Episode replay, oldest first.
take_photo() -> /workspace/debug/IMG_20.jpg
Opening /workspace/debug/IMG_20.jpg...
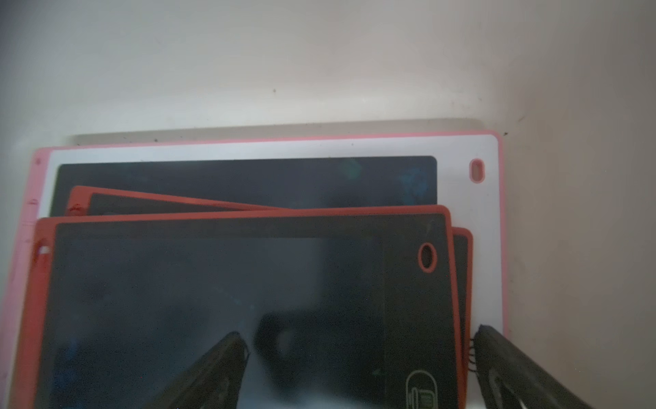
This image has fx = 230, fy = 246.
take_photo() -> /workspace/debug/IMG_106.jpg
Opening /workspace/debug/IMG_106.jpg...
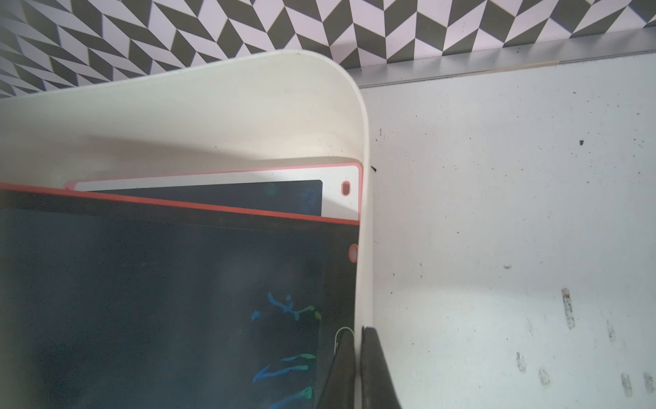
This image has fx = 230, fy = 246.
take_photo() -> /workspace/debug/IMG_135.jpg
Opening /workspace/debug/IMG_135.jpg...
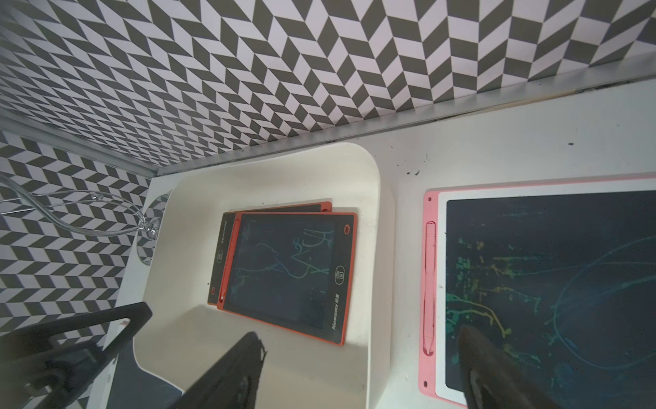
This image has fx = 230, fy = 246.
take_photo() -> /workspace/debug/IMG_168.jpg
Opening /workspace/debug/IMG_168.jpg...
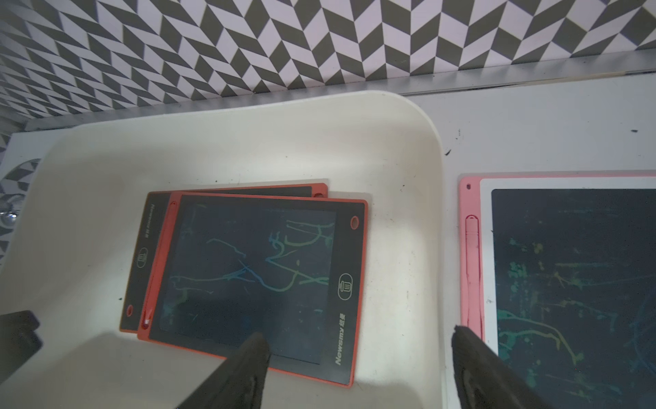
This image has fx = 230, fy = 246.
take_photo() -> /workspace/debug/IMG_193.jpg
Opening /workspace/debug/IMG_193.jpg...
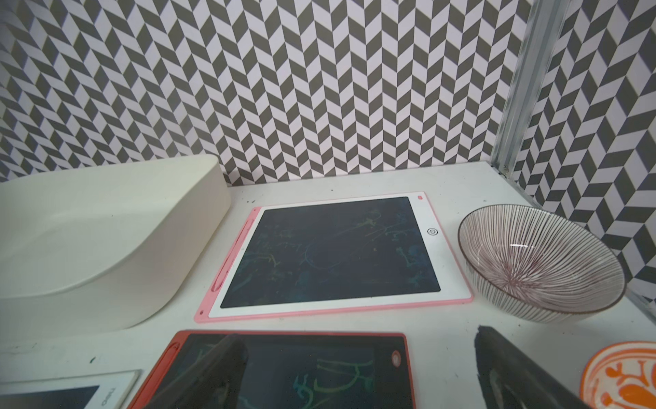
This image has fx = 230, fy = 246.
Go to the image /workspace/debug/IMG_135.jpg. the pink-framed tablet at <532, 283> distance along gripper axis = 3.7 inches
